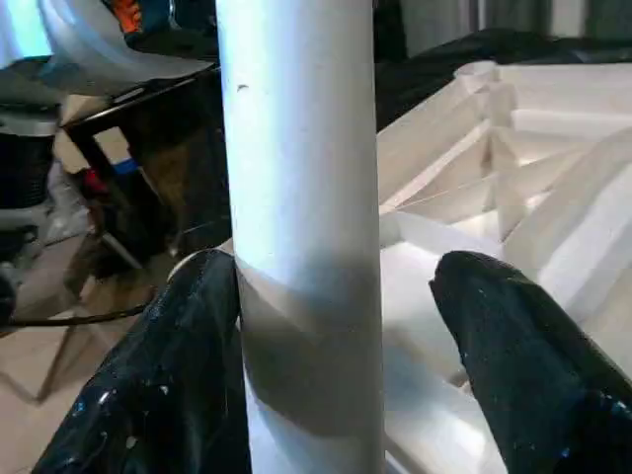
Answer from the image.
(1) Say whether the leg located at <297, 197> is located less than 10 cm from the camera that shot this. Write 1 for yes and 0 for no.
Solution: 1
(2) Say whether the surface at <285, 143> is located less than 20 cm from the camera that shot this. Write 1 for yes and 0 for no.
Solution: 1
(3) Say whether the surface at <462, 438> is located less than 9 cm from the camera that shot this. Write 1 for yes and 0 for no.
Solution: 0
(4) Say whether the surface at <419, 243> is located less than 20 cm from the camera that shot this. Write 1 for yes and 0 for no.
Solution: 0
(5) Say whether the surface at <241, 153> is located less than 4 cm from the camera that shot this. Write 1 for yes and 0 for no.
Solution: 0
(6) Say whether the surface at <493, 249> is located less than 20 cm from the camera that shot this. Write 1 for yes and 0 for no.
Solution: 0
